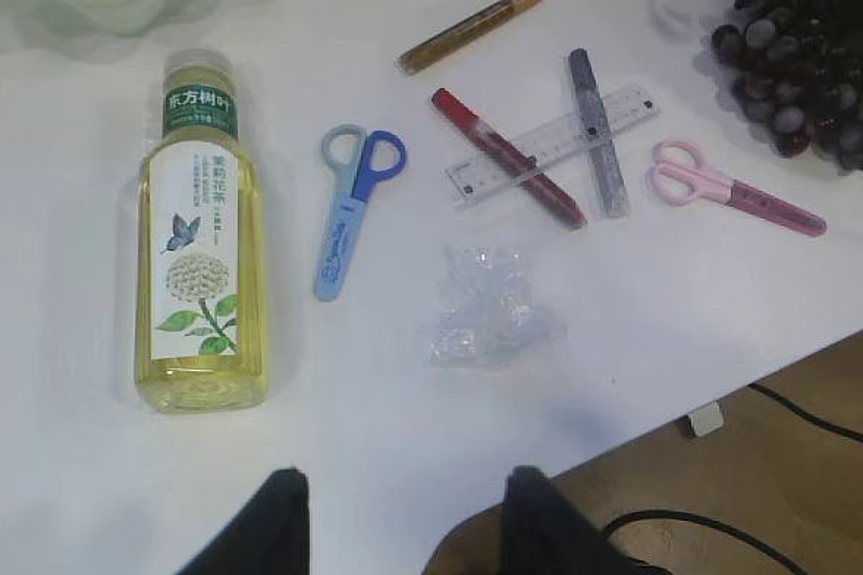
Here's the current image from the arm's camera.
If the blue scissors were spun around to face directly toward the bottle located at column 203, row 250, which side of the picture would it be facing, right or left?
Left.
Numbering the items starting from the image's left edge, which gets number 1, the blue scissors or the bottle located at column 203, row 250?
The bottle.
